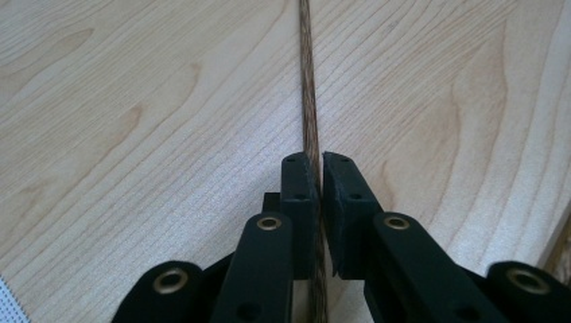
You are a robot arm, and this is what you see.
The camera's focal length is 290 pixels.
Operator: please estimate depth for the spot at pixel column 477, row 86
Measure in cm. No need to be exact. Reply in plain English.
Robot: Looking through the camera, the spot at pixel column 477, row 86 is about 13 cm away.
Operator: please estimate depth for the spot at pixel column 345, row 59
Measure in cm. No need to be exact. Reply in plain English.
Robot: Looking through the camera, the spot at pixel column 345, row 59 is about 14 cm away.
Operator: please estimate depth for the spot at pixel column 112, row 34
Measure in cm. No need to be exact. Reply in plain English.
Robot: Looking through the camera, the spot at pixel column 112, row 34 is about 14 cm away.
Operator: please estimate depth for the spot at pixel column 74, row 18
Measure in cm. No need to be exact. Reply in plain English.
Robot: Looking through the camera, the spot at pixel column 74, row 18 is about 15 cm away.
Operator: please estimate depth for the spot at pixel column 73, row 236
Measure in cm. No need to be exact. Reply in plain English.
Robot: Looking through the camera, the spot at pixel column 73, row 236 is about 11 cm away.
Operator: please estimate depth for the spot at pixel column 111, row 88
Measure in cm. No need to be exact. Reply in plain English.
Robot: Looking through the camera, the spot at pixel column 111, row 88 is about 13 cm away.
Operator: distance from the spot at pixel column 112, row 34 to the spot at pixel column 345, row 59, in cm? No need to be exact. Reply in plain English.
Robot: The spot at pixel column 345, row 59 lies at a distance from the spot at pixel column 112, row 34 of about 12 cm.
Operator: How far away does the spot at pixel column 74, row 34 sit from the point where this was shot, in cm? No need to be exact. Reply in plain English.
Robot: The spot at pixel column 74, row 34 sits 14 cm from the camera.
